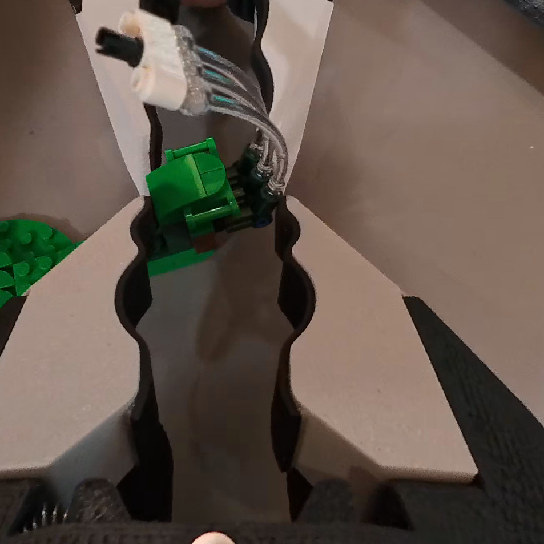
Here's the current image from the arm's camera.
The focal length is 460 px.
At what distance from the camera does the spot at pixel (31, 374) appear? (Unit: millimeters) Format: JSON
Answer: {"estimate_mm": 74}
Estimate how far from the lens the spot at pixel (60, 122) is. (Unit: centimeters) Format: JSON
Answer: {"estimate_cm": 19.0}
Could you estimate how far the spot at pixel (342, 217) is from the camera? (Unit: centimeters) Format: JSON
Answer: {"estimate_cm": 18.3}
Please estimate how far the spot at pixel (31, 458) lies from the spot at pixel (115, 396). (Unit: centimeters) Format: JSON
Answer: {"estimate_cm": 1.4}
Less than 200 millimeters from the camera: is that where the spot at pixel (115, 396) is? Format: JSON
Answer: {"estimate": true}
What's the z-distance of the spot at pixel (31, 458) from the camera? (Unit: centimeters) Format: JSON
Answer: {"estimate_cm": 6.2}
